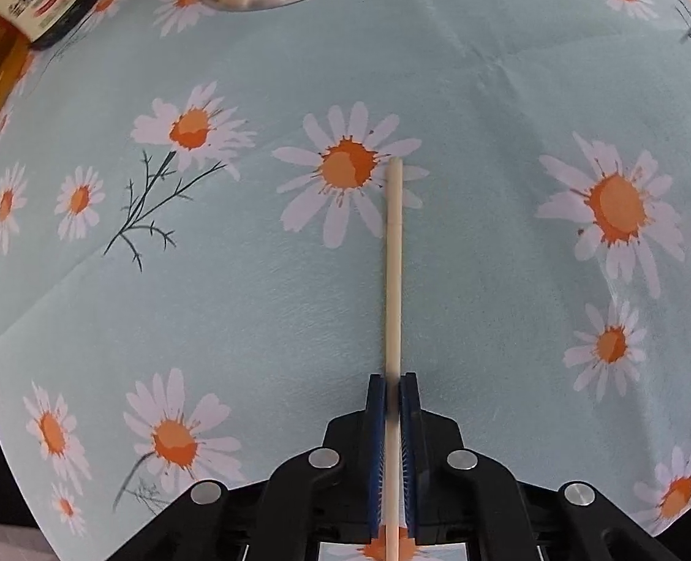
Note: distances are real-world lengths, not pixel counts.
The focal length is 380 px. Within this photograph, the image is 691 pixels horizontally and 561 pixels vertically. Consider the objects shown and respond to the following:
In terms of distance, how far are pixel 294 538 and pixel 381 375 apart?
7.1 centimetres

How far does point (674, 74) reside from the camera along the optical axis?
0.356 feet

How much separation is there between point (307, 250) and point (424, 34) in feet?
0.335

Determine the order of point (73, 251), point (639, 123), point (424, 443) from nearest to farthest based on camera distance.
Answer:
point (424, 443)
point (639, 123)
point (73, 251)

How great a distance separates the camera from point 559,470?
0.113 meters

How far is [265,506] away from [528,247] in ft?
0.370

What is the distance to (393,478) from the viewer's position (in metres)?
0.123

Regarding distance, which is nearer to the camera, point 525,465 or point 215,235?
point 525,465

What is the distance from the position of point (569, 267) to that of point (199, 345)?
0.466ft

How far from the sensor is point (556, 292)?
0.385ft

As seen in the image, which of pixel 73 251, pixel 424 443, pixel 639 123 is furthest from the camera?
pixel 73 251

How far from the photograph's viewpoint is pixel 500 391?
119mm

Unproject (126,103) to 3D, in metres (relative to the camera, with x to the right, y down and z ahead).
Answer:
(-0.117, -0.091, 0.158)

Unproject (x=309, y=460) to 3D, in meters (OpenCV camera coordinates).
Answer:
(-0.009, 0.040, 0.077)

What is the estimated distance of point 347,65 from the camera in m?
0.136

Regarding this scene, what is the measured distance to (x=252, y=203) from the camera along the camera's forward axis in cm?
13.9

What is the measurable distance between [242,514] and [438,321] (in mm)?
87

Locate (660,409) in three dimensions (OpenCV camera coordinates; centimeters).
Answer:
(12.4, 5.2, 10.6)

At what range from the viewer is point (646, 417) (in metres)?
0.107

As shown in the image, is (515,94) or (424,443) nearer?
(424,443)

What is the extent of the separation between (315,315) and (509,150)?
0.092m

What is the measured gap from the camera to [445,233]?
0.126 metres

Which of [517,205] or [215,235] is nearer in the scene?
[517,205]
